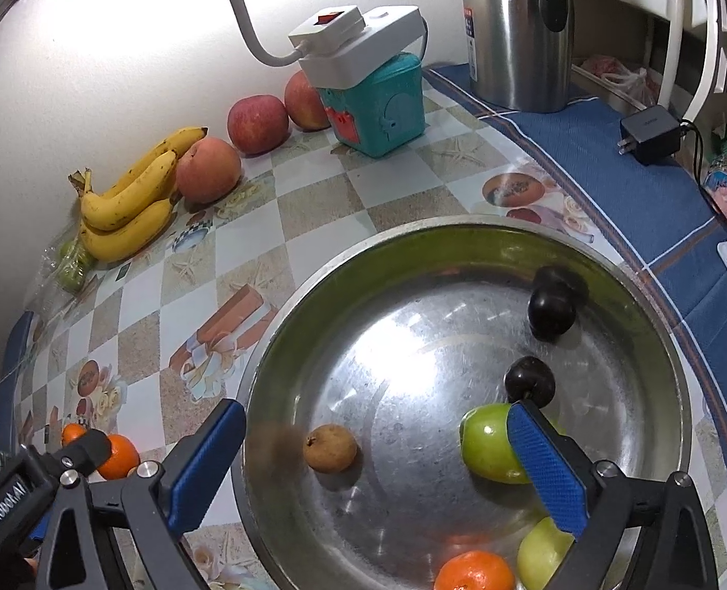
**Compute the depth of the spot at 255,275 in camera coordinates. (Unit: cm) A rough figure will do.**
23 centimetres

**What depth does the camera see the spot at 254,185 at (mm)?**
299 millimetres

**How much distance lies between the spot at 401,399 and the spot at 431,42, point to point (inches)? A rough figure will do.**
19 inches

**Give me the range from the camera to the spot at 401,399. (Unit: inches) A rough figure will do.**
6 inches

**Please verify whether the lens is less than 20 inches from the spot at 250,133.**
yes

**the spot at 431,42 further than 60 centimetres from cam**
no

